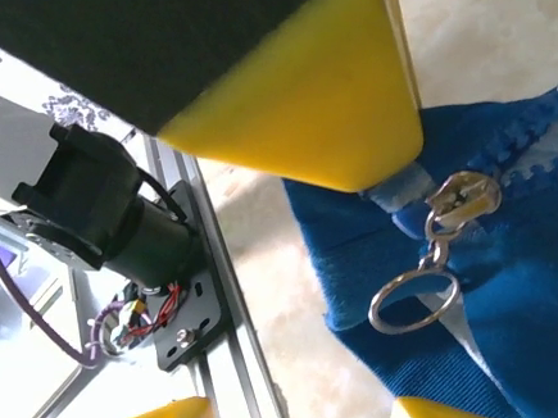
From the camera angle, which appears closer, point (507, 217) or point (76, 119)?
point (507, 217)

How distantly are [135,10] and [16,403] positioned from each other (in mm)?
547

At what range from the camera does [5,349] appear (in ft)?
1.912

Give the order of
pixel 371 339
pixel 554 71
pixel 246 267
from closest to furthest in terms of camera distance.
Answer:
pixel 371 339 → pixel 554 71 → pixel 246 267

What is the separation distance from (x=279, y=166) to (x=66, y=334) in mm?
468

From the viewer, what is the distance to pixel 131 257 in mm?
387

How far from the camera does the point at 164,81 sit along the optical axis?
6.4 cm

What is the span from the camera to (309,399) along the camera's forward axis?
28.5 cm

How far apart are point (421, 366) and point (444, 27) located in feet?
0.872

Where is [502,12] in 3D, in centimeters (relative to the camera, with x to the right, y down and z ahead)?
(15.7, -13.8, 35.2)

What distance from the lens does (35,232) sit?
337mm

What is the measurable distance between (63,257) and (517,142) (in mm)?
343

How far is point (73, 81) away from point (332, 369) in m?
0.252

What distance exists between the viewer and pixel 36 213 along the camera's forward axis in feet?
1.068

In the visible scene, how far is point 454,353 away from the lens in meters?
0.235

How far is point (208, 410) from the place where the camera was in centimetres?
8.7

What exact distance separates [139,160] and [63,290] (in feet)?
0.603

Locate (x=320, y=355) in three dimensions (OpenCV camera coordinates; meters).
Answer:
(0.025, 0.088, 0.296)

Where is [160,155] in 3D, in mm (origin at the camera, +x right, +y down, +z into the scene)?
(-137, -62, 599)

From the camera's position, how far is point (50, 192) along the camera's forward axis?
330mm

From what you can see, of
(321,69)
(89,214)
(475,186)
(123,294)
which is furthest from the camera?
(123,294)

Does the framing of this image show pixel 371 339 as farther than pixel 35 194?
No
